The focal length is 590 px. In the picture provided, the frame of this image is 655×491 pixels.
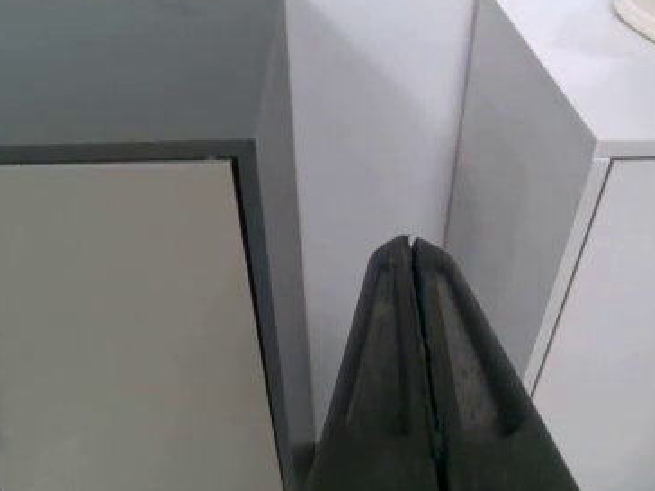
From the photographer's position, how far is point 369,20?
61.0 centimetres

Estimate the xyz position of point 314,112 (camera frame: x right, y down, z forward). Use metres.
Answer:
(-0.013, -0.148, 0.673)

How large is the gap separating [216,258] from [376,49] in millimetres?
356

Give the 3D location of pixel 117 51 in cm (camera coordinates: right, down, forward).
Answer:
(-14.6, -13.6, 43.2)

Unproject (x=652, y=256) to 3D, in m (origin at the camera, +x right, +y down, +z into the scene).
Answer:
(0.217, 0.007, 0.378)

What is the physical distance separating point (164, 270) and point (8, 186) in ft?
0.318

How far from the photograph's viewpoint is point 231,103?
1.233 feet

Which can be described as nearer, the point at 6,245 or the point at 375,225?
the point at 6,245

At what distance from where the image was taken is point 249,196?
0.345 metres

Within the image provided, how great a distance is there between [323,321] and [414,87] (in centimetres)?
38.4

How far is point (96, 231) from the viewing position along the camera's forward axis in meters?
0.357

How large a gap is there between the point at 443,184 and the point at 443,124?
8.2cm

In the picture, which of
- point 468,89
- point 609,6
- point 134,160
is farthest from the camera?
point 468,89

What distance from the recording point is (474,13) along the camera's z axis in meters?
0.594

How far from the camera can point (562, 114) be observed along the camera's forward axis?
0.386m

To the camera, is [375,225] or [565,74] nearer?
[565,74]

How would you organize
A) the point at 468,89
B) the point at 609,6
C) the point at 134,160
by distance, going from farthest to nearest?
the point at 468,89, the point at 609,6, the point at 134,160

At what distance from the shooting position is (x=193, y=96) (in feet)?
1.254

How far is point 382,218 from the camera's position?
76.6 cm

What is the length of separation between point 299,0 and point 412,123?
0.596 feet

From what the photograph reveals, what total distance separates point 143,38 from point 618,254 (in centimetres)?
36.9

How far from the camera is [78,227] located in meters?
0.356
